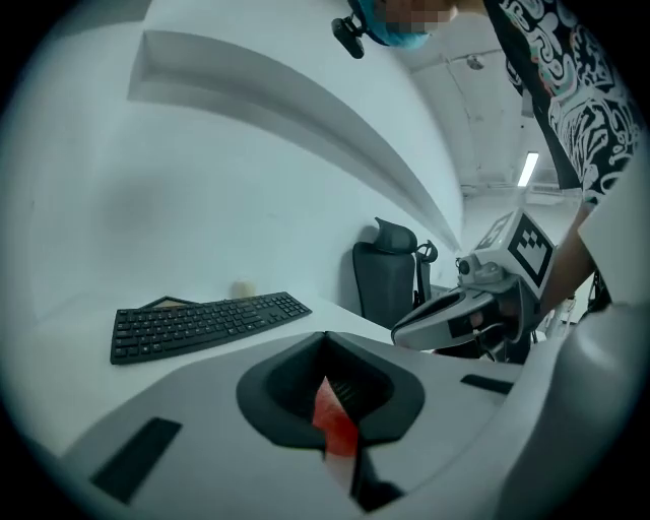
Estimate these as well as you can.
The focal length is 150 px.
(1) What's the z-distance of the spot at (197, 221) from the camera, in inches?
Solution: 13.7 in
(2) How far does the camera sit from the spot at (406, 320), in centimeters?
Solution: 14.7 cm
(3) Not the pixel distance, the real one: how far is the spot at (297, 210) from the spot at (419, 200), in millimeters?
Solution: 1141 mm
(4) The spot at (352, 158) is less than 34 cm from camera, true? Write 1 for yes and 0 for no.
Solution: 0
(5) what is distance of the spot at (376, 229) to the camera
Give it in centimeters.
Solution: 84.9 cm
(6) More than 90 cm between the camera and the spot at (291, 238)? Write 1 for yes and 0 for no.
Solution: 0
